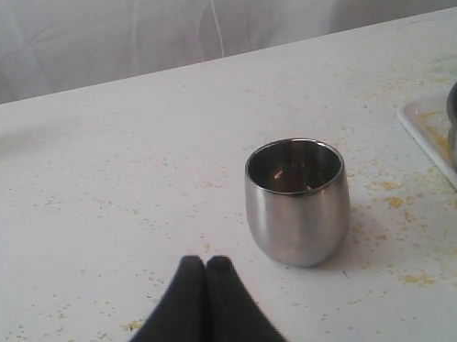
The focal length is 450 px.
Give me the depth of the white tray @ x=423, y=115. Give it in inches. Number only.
18.2
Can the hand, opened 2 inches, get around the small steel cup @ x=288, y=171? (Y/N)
N.
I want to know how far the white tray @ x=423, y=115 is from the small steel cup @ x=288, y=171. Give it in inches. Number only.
8.2
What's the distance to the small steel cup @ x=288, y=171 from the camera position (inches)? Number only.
13.5
